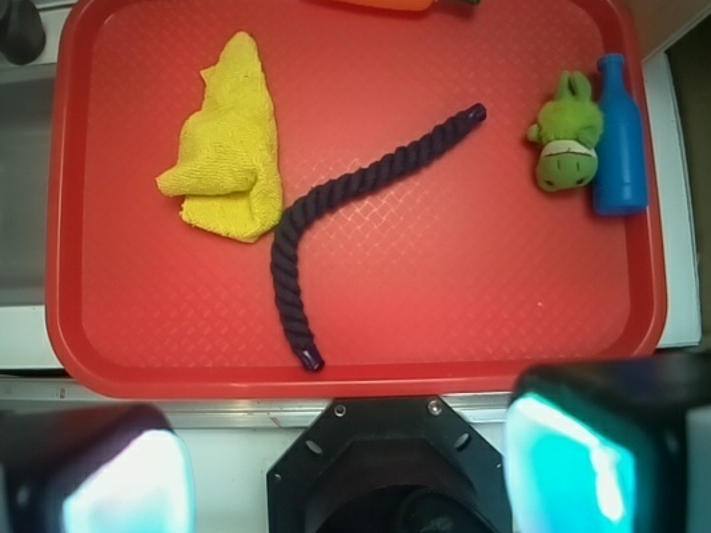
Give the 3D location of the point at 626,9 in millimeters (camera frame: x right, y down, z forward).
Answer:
(189, -180, 291)

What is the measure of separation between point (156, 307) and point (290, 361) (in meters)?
0.095

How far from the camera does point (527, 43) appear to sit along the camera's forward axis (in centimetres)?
30.5

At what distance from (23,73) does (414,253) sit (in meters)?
0.319

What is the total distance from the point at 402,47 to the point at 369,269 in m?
0.157

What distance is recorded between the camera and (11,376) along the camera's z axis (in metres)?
0.289

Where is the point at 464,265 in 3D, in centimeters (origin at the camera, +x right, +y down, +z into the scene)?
(7.1, 0.0, 28.7)

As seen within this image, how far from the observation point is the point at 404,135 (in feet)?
0.974

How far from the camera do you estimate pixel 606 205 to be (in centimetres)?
27.4

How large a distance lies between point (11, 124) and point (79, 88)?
72mm

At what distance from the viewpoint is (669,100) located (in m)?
0.306

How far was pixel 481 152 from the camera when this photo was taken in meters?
0.296

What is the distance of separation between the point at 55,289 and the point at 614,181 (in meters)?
0.357

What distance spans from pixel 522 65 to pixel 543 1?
55mm

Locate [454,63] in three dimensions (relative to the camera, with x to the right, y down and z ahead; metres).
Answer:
(0.069, -0.141, 0.303)

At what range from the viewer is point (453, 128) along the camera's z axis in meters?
0.291

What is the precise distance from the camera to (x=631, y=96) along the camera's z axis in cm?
28.1

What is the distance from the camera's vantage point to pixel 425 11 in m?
0.307
